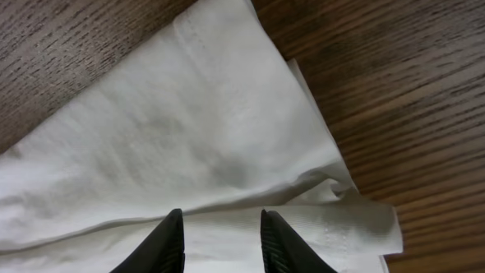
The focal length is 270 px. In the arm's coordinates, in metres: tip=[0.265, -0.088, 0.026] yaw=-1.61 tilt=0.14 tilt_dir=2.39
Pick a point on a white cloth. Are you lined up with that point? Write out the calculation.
White cloth: pixel (193, 134)
Going straight down, the gripper lands at: (235, 163)
Error right in the picture: about -0.020 m
Error up in the picture: about 0.013 m
Picture right, in the arm's axes = (cos(yaw), sin(yaw)) = (cos(-1.61), sin(-1.61)) = (-0.039, -0.999)
Picture up, in the arm's axes = (-sin(yaw), cos(yaw)) = (0.999, -0.039)
Move = error right * picture right + error up * picture up = -0.020 * (-0.039, -0.999) + 0.013 * (0.999, -0.039) = (0.014, 0.019) m
Target = tip + move = (0.265, -0.088) + (0.014, 0.019) = (0.279, -0.069) m
Distance to move = sqrt(0.014^2 + 0.019^2) = 0.024 m
Lined up (within 0.02 m)? 0.024 >= 0.02, so no
